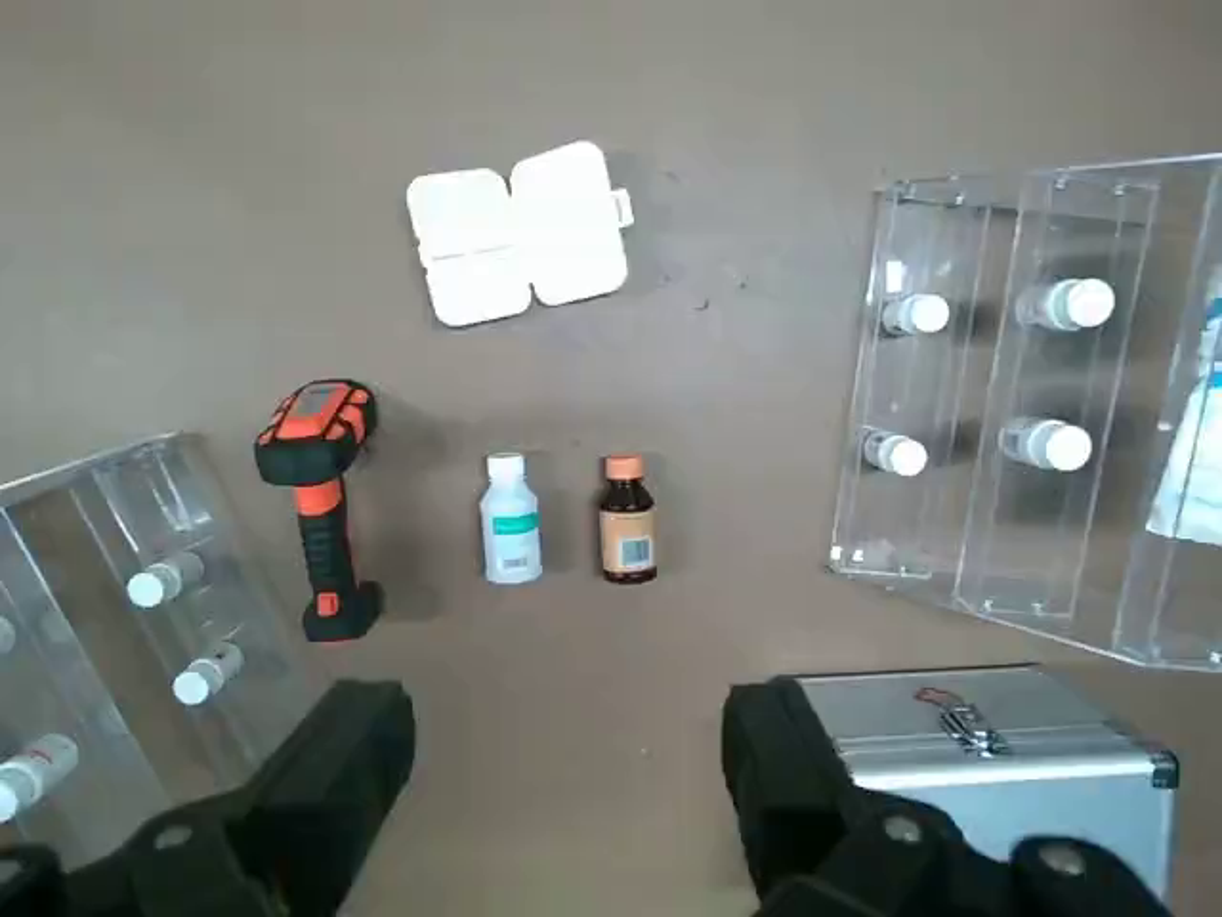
Q: Horizontally, relative to the brown medicine bottle at <625, 518>, is the metal case at <974, 719> left or right in the picture?
a. left b. right
A: b
Q: camera fixed. does the barcode scanner move left or right to get centred horizontally?
a. right b. left
A: a
Q: Can you confirm whether the brown medicine bottle at <625, 518> is narrower than 9 cm?
a. Yes b. No
A: a
